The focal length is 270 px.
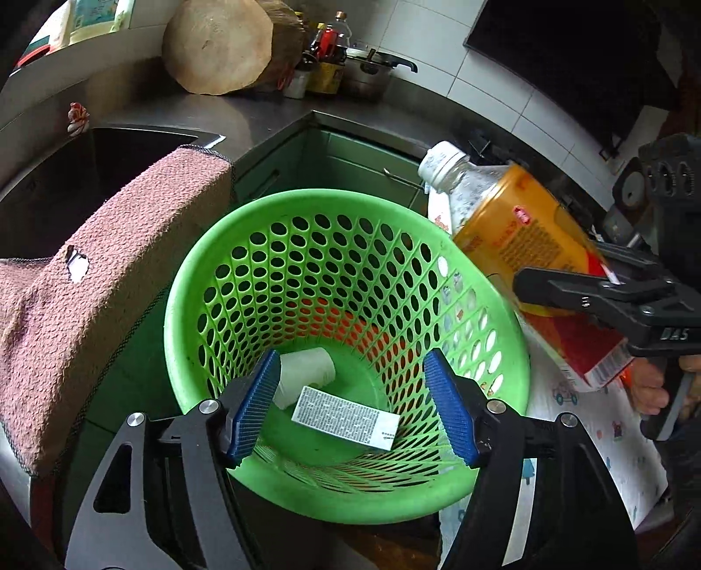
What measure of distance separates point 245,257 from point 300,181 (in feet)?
1.751

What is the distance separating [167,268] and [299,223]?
13.8cm

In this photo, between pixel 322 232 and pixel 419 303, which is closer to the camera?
pixel 322 232

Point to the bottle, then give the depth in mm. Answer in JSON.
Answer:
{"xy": [517, 224], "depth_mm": 112}

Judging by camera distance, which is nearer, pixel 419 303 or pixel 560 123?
pixel 419 303

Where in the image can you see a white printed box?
(346,417)

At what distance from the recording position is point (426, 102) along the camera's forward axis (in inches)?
34.84

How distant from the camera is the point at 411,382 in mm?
312

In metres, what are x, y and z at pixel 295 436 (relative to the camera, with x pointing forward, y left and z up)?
(0.307, 0.075, -0.201)

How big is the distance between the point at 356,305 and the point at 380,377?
11.6 centimetres

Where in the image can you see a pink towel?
(110,281)

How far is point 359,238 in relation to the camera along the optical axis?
289mm

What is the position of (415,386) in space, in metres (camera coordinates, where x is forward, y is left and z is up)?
(0.304, -0.075, -0.124)

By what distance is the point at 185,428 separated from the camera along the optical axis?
2.39 inches

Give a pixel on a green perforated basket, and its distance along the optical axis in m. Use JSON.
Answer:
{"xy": [206, 246], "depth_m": 0.163}

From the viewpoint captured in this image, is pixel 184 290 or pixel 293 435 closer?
pixel 184 290

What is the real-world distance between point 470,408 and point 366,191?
2.201 feet

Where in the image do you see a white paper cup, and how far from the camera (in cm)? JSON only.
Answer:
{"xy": [307, 373], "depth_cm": 33.7}

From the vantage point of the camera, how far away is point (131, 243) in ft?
0.557

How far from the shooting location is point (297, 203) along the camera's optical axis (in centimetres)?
23.5

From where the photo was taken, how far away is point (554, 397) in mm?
183

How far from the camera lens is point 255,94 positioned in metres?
0.539
